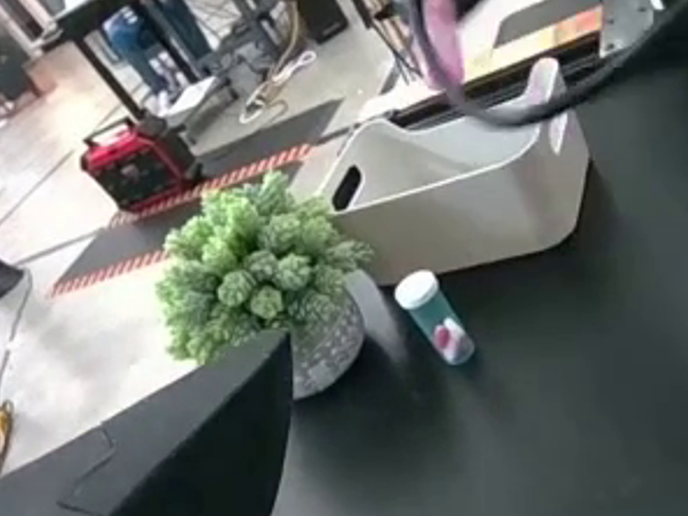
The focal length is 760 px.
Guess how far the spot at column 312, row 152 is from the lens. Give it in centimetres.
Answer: 321.0 cm
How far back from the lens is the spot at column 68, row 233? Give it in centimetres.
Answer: 407.9 cm
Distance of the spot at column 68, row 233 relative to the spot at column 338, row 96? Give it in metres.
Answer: 1.608 m
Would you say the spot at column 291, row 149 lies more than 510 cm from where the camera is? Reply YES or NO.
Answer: NO
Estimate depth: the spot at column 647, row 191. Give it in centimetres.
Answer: 49.6 cm
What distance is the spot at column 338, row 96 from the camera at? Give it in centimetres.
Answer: 357.0 cm
